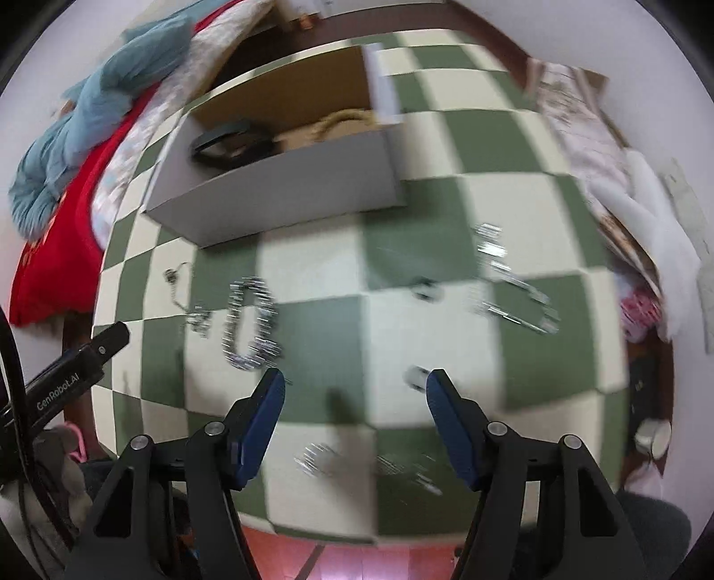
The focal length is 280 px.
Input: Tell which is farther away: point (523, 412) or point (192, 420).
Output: Point (192, 420).
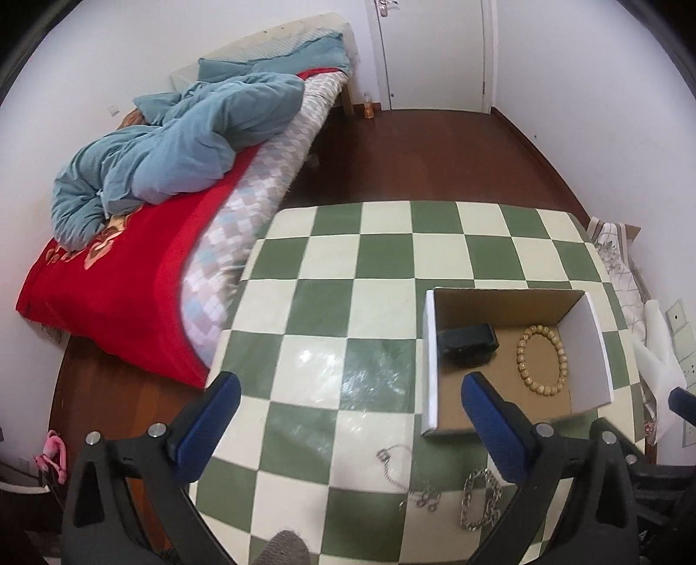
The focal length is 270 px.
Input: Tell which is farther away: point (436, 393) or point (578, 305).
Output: Point (578, 305).
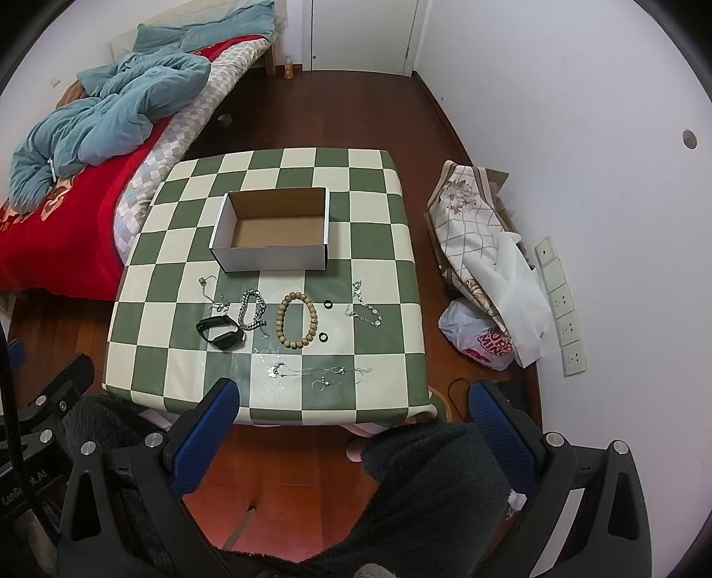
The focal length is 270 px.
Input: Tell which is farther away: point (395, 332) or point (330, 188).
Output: Point (330, 188).
